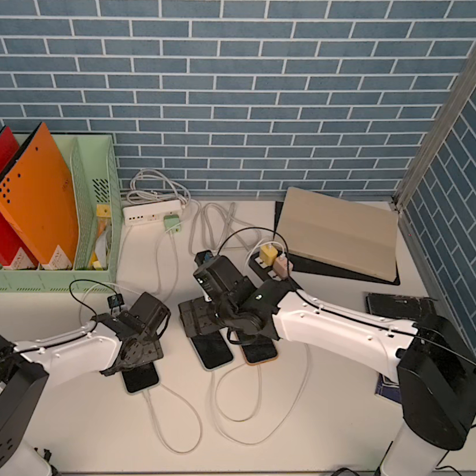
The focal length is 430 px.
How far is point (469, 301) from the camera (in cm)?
99.1
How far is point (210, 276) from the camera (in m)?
0.686
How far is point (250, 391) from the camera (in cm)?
89.4
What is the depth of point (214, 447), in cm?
82.0
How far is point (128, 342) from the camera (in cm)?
66.2
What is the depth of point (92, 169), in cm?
106.7
